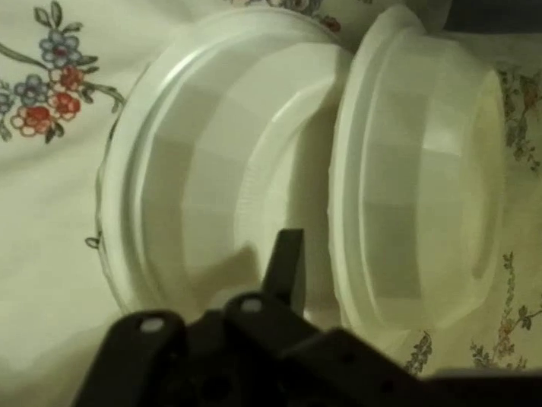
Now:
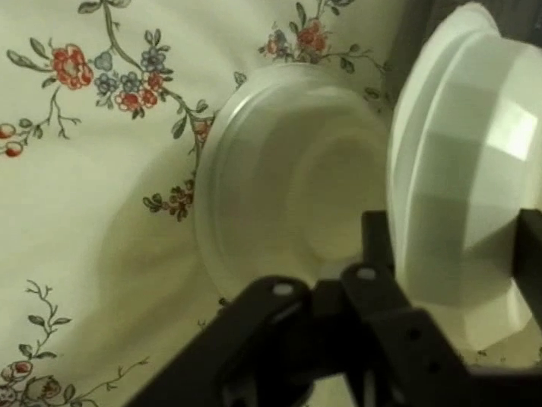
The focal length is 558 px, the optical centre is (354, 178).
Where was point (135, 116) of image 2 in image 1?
[50, 137]
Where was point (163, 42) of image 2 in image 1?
[68, 19]
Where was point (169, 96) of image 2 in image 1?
[96, 92]
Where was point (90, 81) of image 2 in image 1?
out of view
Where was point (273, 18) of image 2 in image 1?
out of view
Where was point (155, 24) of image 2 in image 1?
out of view
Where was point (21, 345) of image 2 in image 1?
out of view
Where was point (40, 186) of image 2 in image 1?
out of view
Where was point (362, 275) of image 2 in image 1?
on the gripper
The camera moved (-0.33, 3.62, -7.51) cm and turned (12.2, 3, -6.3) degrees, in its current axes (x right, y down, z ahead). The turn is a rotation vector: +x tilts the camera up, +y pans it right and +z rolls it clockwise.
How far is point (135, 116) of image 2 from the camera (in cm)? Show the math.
In image 1: (50, 137)
Lens distortion: small
Without the rotation = (50, 137) rotated by (-12.2, -3, 6.3) degrees = (11, 221)
Disparity in x = 11 - 135 = -124 px
Pixels from centre = 11 - 354 = -343 px
Depth = (focal length * move right - pixels from centre * move ahead) / disparity = (558 * (-0.33) - (-343) * (-7.51)) / (-124) = (-184.14 - 2575.93) / (-124) = -2760.07 / (-124) = 22.3 cm
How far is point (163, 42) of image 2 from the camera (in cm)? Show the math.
In image 1: (68, 19)
Lens distortion: small
Without the rotation = (68, 19) rotated by (-12.2, -3, 6.3) degrees = (56, 108)
Disparity in x = 56 - 163 = -107 px
Pixels from centre = 56 - 354 = -298 px
Depth = (focal length * move right - pixels from centre * move ahead) / disparity = (558 * (-0.33) - (-298) * (-7.51)) / (-107) = (-184.14 - 2237.98) / (-107) = -2422.12 / (-107) = 22.6 cm
